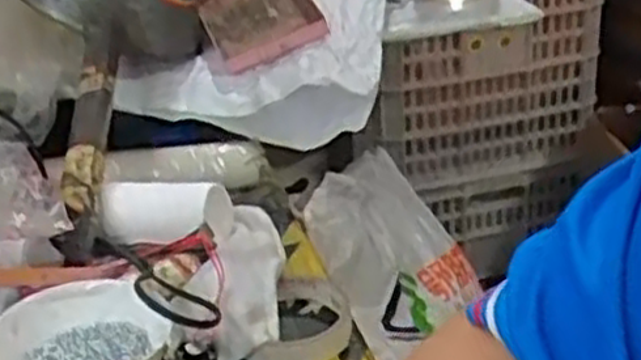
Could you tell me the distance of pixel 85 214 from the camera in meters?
0.707

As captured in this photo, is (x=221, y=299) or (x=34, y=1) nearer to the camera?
(x=221, y=299)

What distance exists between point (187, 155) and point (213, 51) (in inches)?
5.45

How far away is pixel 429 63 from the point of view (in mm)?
1520

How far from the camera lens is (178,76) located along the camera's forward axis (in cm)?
90.6

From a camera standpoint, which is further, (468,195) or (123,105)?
(468,195)

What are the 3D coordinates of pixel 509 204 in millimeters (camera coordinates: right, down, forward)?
(323, 42, 1624)

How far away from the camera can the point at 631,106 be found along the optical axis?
146.2cm

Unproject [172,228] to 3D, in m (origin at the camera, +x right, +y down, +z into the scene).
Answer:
(-0.117, 0.038, 0.747)

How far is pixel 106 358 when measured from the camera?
607 mm

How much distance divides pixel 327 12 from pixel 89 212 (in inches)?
13.92

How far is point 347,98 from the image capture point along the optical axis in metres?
0.845

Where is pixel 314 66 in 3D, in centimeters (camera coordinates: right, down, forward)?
(-0.5, -10.2, 84.6)

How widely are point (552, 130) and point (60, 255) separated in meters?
1.096

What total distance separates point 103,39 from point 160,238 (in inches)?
8.03

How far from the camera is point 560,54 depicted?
156.0cm

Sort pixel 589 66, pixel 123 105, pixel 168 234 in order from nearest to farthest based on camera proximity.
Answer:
1. pixel 168 234
2. pixel 123 105
3. pixel 589 66

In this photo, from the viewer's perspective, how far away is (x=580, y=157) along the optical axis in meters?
1.613

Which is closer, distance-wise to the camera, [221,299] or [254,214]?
[221,299]

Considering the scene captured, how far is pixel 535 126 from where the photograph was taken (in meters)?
1.607

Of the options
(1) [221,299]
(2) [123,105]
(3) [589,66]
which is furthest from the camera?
(3) [589,66]

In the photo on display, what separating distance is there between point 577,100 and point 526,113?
8.8 centimetres

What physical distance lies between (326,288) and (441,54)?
90.5 cm
